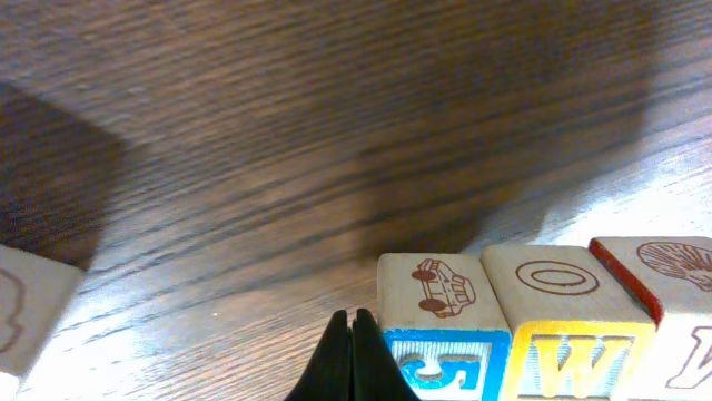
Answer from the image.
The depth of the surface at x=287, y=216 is 97 mm.
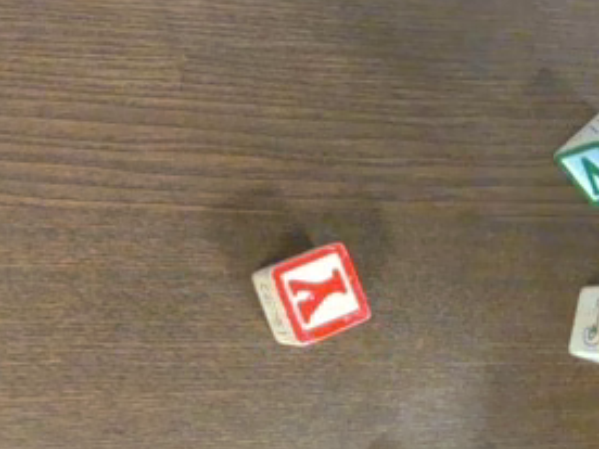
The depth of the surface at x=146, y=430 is 263 mm.
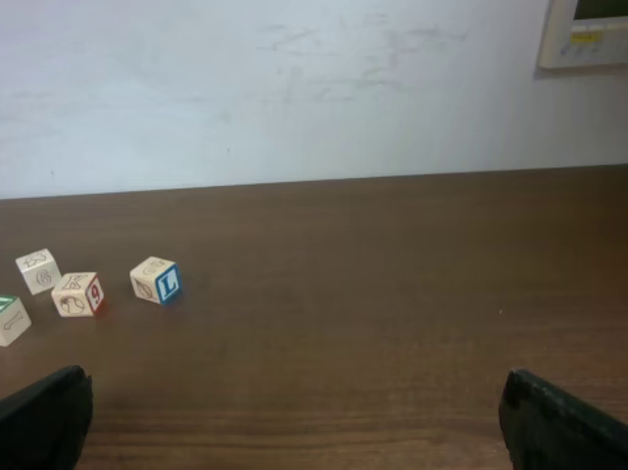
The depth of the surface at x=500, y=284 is 412 mm.
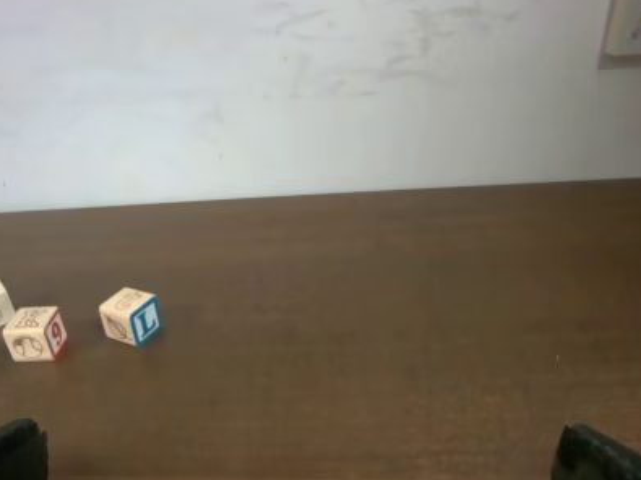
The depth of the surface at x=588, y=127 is 625 mm.
